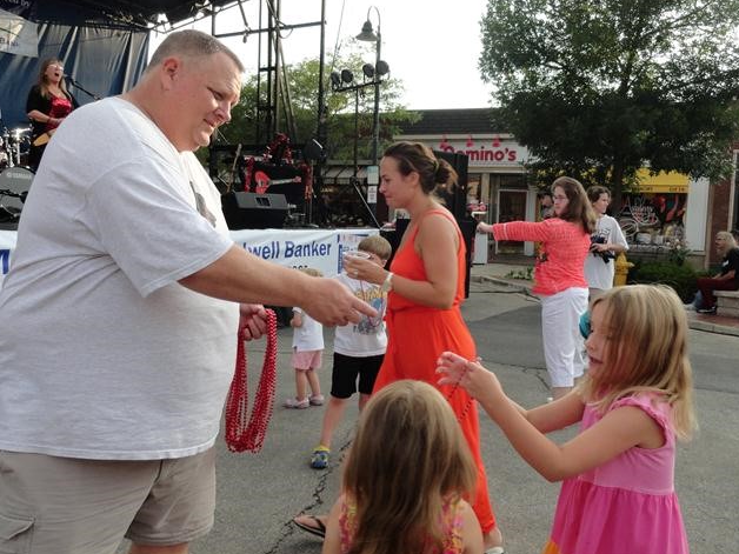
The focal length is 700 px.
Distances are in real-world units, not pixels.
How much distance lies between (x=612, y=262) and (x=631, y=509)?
17.8 ft

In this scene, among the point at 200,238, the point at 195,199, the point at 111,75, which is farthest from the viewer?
the point at 111,75

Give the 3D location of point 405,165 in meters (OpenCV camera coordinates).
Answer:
(0.16, -0.49, 3.10)

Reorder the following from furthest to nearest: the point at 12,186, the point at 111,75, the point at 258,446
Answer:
the point at 111,75 > the point at 12,186 > the point at 258,446

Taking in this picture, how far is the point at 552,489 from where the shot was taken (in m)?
3.91

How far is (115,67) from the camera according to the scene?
14.3 meters

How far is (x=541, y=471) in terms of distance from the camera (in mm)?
1793

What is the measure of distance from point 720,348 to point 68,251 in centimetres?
931

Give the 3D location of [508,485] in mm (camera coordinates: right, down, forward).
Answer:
(800, 1195, 3982)

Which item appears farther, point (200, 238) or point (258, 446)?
point (258, 446)

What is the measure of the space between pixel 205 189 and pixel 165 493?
2.63 ft

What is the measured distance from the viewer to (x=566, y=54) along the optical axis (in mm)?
16346

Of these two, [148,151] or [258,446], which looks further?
[258,446]

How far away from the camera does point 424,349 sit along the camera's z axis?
3012mm

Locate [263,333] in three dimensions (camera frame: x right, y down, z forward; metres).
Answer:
(-0.35, 0.19, 2.32)

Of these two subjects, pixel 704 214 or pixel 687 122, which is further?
pixel 704 214

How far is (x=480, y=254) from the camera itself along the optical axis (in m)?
17.8

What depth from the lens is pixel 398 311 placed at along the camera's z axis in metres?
3.09

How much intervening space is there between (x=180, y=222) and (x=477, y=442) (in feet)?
6.40

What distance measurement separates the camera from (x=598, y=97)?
53.3ft

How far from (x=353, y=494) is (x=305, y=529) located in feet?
5.91

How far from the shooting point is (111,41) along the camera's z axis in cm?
1416

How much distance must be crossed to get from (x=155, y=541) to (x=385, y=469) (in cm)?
72
